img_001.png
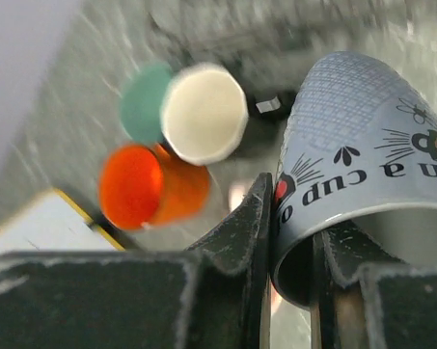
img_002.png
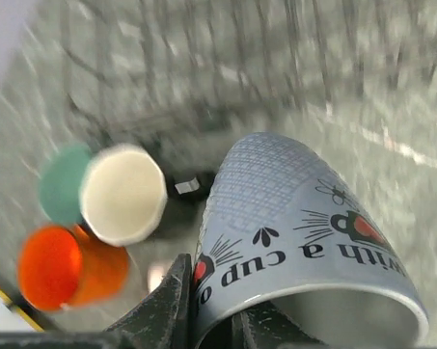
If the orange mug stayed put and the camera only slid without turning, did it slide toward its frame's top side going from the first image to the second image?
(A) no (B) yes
(B) yes

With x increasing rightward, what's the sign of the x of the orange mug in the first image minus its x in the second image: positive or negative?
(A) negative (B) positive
(B) positive

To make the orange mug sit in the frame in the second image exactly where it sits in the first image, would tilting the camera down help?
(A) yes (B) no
(A) yes

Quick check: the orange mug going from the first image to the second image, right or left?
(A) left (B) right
(A) left

